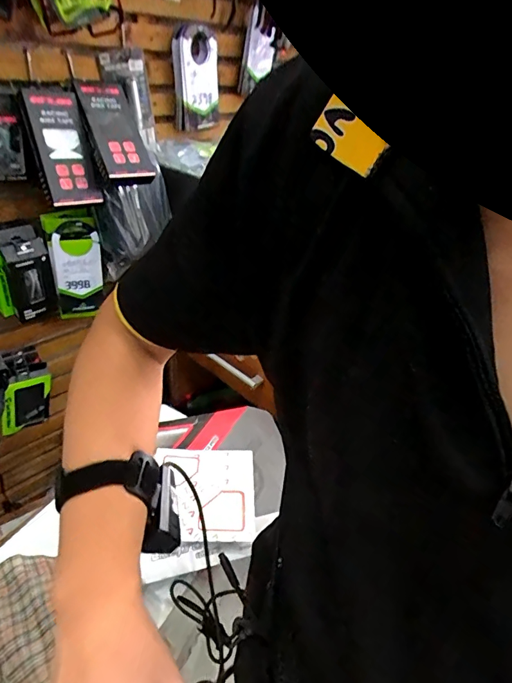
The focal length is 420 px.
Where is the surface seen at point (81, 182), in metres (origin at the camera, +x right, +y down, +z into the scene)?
(-0.332, -0.303, 0.807)

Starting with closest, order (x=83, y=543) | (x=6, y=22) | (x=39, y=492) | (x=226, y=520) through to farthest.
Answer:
(x=83, y=543), (x=226, y=520), (x=6, y=22), (x=39, y=492)

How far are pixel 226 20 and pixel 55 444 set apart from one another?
122.4cm

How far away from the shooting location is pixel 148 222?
3.072 ft

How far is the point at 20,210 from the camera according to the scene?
0.871 metres

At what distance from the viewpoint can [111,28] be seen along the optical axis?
2.720 feet

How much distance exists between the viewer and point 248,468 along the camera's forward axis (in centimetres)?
74.1

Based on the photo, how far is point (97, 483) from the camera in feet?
1.032

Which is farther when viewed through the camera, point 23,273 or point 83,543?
point 23,273

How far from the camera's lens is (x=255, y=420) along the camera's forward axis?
2.726 ft

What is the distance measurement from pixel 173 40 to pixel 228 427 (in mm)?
866

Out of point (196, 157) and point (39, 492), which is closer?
point (196, 157)

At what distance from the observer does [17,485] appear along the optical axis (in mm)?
1204

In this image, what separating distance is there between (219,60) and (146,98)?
0.221m

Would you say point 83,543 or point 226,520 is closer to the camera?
point 83,543

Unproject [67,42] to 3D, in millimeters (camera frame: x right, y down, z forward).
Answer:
(-365, -578, 820)

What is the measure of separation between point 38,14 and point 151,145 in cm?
29.3

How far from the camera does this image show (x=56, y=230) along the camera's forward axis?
87.7 centimetres

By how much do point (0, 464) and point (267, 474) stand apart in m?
0.835

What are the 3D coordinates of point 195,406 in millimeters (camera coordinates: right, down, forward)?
(-184, 196, 1285)

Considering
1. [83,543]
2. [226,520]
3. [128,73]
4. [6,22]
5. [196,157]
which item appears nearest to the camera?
[83,543]

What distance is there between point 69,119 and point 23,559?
0.731 metres

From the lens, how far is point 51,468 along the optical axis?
1.270 meters
